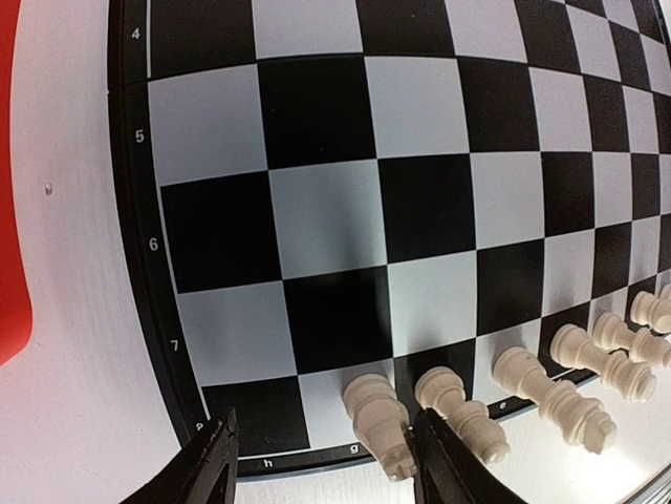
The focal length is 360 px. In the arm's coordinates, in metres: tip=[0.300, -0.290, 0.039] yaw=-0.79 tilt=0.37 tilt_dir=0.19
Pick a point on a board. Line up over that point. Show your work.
Board: at (394, 188)
Where the gripper would land: (314, 399)
Gap right in the picture ≈ 0.024 m
Gap up in the picture ≈ 0.067 m
Picture right, in the arm's axes = (cos(yaw), sin(yaw)) = (cos(-0.79), sin(-0.79)) = (0.704, -0.710)
Picture up, in the arm's axes = (-sin(yaw), cos(yaw)) = (0.710, 0.704)
Move = gap right * picture right + gap up * picture up = 0.024 * (0.704, -0.710) + 0.067 * (0.710, 0.704) = (0.064, 0.030) m
Goal = tip + move = (0.300, -0.290) + (0.064, 0.030) = (0.364, -0.260) m
Length of the move = sqrt(0.064^2 + 0.030^2) = 0.071 m
Already lined up (within 0.02 m)? 0.071 >= 0.02, so no
